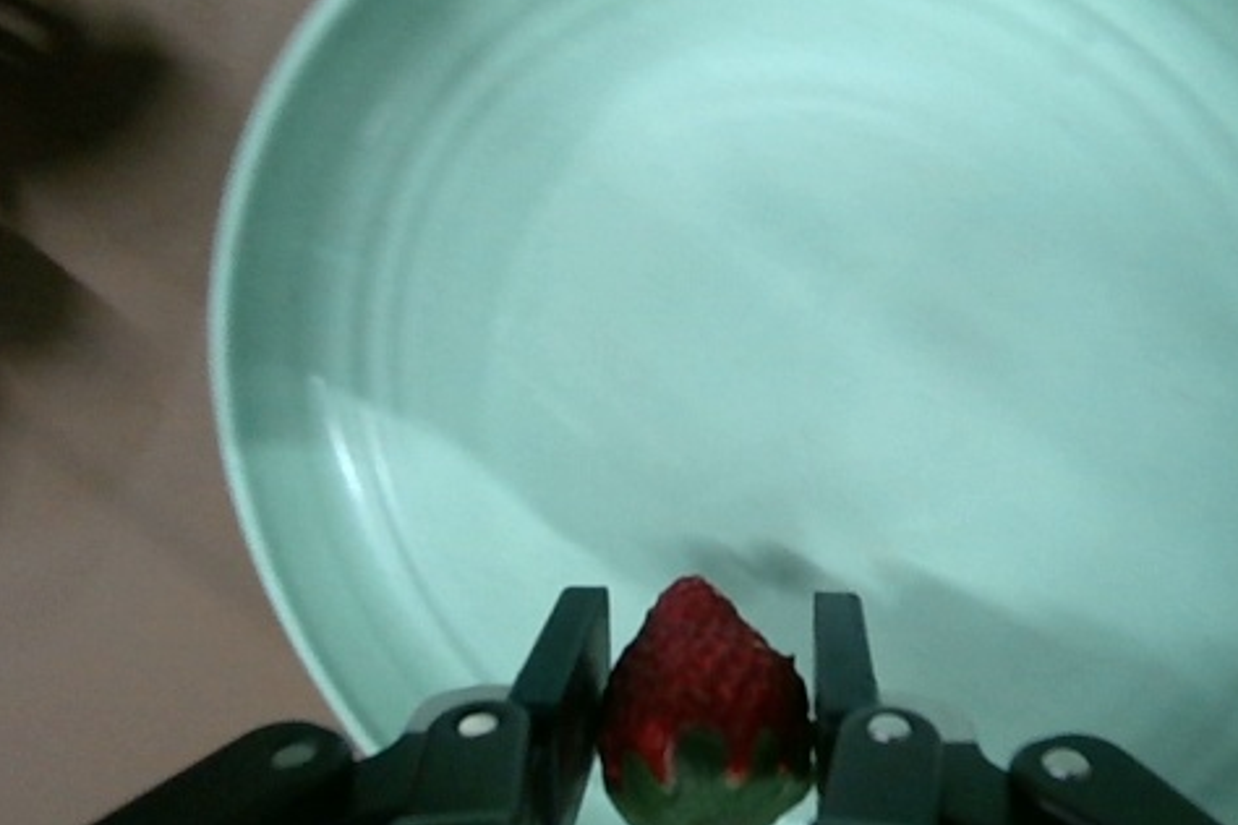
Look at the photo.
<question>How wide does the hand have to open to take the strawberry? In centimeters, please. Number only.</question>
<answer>3.1</answer>
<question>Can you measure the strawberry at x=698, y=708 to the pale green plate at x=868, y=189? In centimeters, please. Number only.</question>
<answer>7.8</answer>
